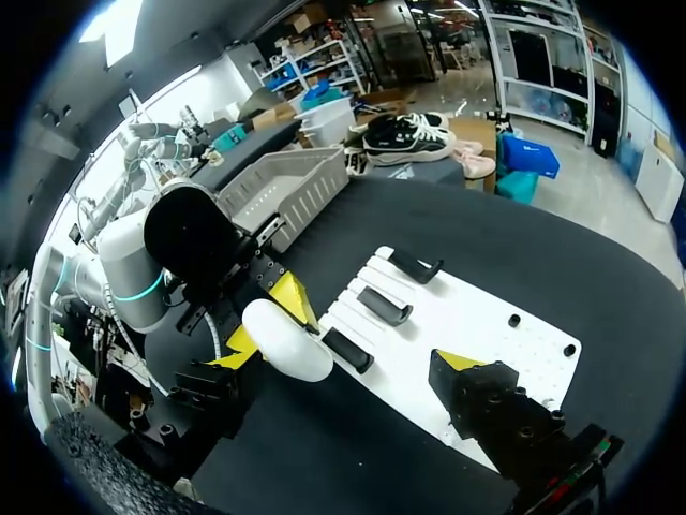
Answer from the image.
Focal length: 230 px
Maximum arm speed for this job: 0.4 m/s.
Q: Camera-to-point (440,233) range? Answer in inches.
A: Maybe 11.8 in.
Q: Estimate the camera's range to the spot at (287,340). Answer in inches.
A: Somewhere near 3.9 in.
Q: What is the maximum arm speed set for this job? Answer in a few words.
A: 0.4 m/s
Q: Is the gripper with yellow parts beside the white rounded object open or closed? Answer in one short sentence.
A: It looks closed on the white rounded object.
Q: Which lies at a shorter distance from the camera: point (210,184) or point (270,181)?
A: point (270,181)
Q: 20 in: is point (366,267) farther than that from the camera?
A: no
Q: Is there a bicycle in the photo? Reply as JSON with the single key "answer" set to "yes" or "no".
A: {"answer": "no"}
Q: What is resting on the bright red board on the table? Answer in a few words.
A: The board is white, not red.
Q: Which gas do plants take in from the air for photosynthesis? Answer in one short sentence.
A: Plants take in carbon dioxide for photosynthesis.
